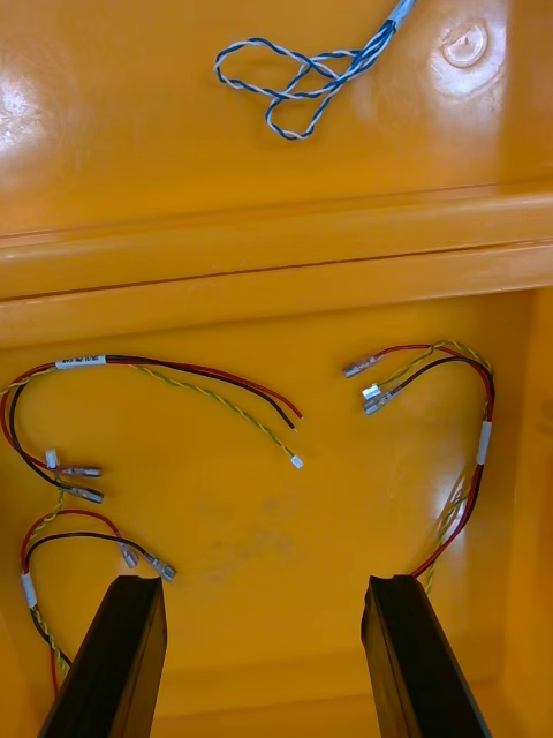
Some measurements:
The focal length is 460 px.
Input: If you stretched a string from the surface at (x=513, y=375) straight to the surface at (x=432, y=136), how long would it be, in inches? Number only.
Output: 4.8
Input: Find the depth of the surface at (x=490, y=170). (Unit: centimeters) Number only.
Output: 19.9
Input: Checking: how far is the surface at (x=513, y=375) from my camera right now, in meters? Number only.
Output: 0.230
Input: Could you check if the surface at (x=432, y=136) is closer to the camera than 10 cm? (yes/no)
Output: No.
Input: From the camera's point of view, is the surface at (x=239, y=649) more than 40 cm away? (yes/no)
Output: No.
